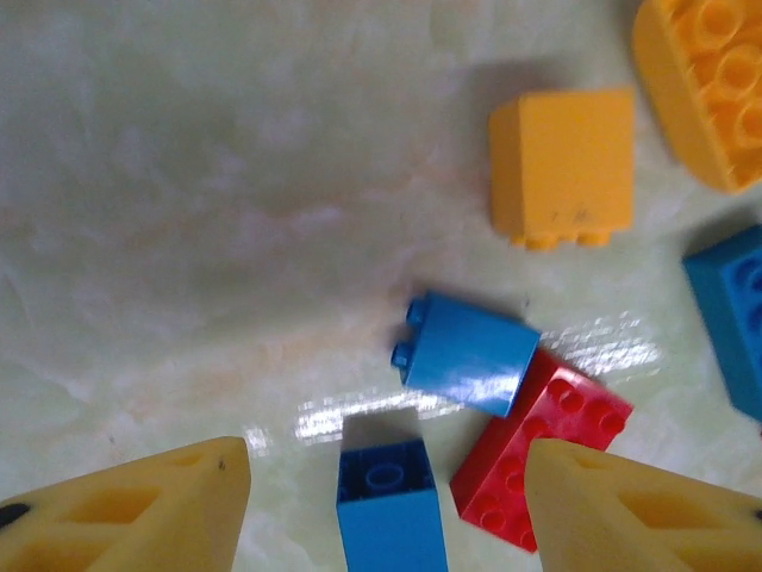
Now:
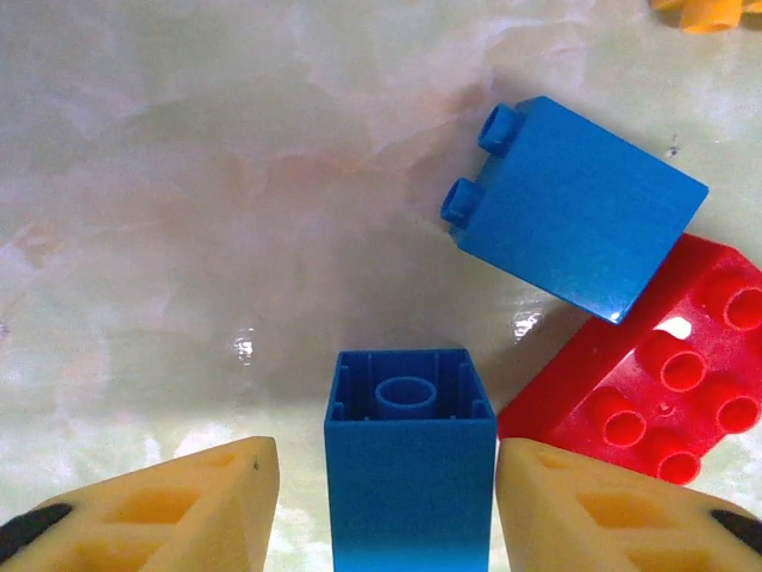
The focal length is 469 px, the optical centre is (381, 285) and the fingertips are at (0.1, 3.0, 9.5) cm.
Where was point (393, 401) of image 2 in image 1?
[376, 483]
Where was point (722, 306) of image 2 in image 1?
[559, 402]
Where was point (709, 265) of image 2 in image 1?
[549, 377]
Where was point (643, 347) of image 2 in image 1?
[522, 430]
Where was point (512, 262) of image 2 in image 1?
[439, 388]
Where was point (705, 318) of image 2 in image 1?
[555, 408]
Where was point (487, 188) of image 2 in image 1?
[415, 346]
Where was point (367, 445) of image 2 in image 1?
[363, 516]
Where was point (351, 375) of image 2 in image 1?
[350, 468]
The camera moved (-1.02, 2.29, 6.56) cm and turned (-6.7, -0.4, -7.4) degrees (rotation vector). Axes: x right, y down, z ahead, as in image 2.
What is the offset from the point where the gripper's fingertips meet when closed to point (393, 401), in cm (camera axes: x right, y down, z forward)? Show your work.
Match in image 1: (376, 483)
Lens distortion: small
Corrected for the turn = (376, 483) rotated by (6.7, 0.4, 7.4) degrees = (358, 419)
Parallax in x = 358 - 393 = -35 px
Pixels from centre = 358 - 381 = -23 px
Depth = (focal length * move right - pixels from centre * move ahead) / parallax = (469 * (-1.02) - (-23) * 6.56) / (-35) = (-478.38 - (-150.88)) / (-35) = -327.5 / (-35) = 9.4 cm
Right of the camera = (x - centre x) * depth / focal length = (393 - 381) * 9.4 / 469 = 0.2 cm
Down from the camera = (y - centre y) * depth / focal length = (401 - 285) * 9.4 / 469 = 2.3 cm
Offset = (right, down, depth) - fingertips = (0.2, 2.3, 9.4) - (0.1, 3.0, 9.5) = (0.1, -0.7, -0.1) cm
If I closed now, would that point be between the fingertips? yes
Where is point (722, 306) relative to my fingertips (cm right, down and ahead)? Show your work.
Match in image 1: (559, 402)
Lens distortion: small
Corrected for the turn = (559, 402) rotated by (6.7, 0.4, 7.4) degrees = (546, 367)
Parallax in x = 546 - 722 = -176 px
Pixels from centre = 546 - 381 = 165 px
Depth = (focal length * move right - pixels from centre * move ahead) / parallax = (469 * (-1.02) - 165 * 6.56) / (-176) = (-478.38 - 1082.4) / (-176) = -1560.78 / (-176) = 8.9 cm
Right of the camera = (x - centre x) * depth / focal length = (722 - 381) * 8.9 / 469 = 6.5 cm
Down from the camera = (y - centre y) * depth / focal length = (306 - 285) * 8.9 / 469 = 0.4 cm
Offset = (right, down, depth) - fingertips = (6.5, 0.4, 8.9) - (0.1, 3.0, 9.5) = (6.4, -2.6, -0.6) cm
If I closed now, would that point be between the fingertips? no
